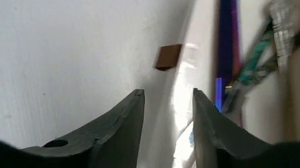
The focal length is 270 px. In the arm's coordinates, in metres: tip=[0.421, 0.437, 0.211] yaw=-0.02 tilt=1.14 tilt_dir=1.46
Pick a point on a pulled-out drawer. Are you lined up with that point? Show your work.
Pulled-out drawer: pixel (192, 36)
Going straight down, the gripper lands at: (142, 115)
Offset right in the image: about 0.025 m
Offset up in the image: about 0.053 m
Image right, in the arm's axes = (cos(yaw), sin(yaw)) = (cos(-0.02), sin(-0.02)) = (1.000, -0.020)
Image up, in the arm's axes = (-sin(yaw), cos(yaw)) = (0.020, 1.000)
Move = offset right * image right + offset up * image up = 0.025 * (1.000, -0.020) + 0.053 * (0.020, 1.000) = (0.026, 0.052) m
New position = tip + move = (0.421, 0.437) + (0.026, 0.052) = (0.447, 0.489) m
Length of the move = sqrt(0.026^2 + 0.052^2) = 0.058 m
Lined up (within 0.02 m)? 0.058 >= 0.02, so no
